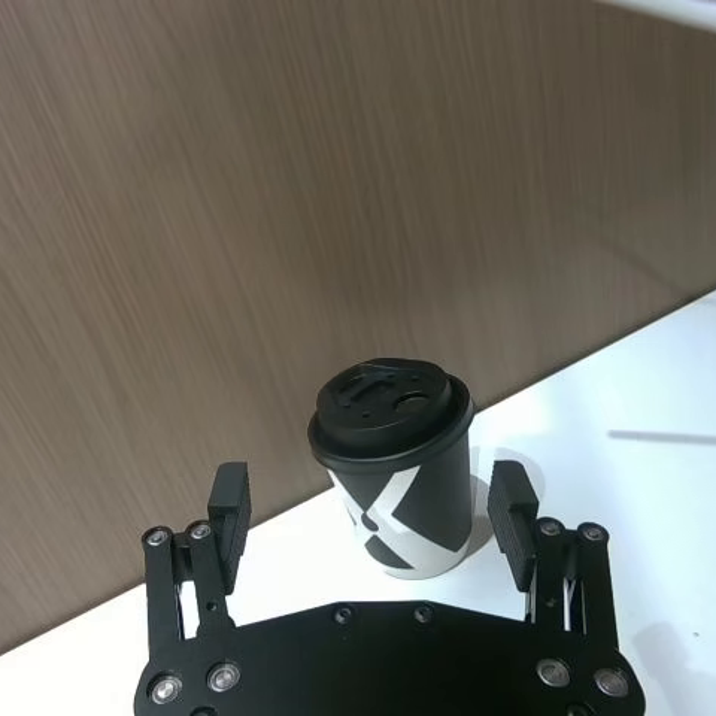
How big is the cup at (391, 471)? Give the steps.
Physical span: about 12.3 cm
Edge pixels: (391, 358), (391, 575)
Apparent span = 575 - 358 = 217 px
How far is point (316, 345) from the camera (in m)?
0.398
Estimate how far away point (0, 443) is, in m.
0.332
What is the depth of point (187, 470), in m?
0.385
